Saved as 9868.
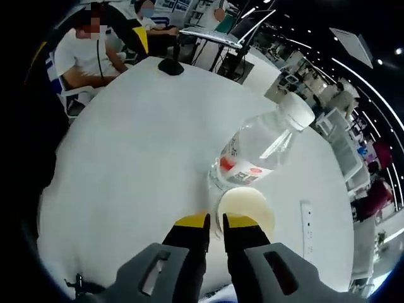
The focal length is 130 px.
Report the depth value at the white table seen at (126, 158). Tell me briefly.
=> Around 186 millimeters.
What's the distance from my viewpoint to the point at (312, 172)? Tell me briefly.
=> I'd estimate 381 millimeters.
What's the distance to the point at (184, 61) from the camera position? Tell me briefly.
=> Roughly 1608 millimeters.
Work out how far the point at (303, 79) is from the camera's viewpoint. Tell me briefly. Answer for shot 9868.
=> Maybe 3294 millimeters.
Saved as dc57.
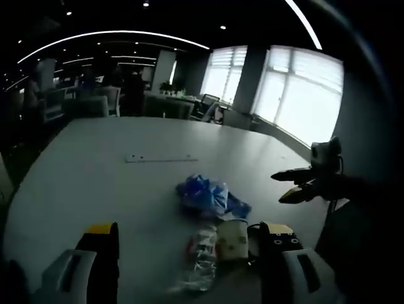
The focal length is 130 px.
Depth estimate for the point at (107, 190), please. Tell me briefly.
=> I'd estimate 302 millimeters.
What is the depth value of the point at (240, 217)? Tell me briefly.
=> Estimated at 323 millimeters.
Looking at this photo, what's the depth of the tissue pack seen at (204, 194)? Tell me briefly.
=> Depth: 308 millimeters.
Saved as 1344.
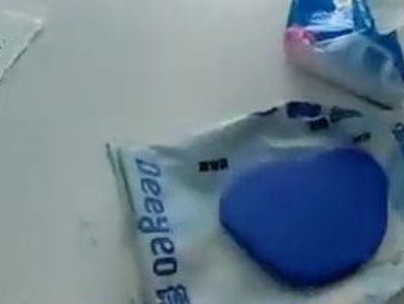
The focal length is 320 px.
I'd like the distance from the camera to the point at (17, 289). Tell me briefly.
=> About 145 millimeters from the camera.
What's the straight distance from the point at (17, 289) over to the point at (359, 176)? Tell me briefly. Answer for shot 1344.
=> Close to 211 millimeters.
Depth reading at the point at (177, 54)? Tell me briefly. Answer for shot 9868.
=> I'd estimate 1265 millimeters.
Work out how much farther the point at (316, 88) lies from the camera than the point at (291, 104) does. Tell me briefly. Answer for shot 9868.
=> 2558 millimeters behind.
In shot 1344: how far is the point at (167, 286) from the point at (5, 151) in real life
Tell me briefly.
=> It comes to 132 millimeters.
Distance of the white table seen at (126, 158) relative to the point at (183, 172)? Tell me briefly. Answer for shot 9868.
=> It comes to 100 millimeters.
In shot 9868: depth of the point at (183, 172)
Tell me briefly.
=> It's about 215 millimeters away.
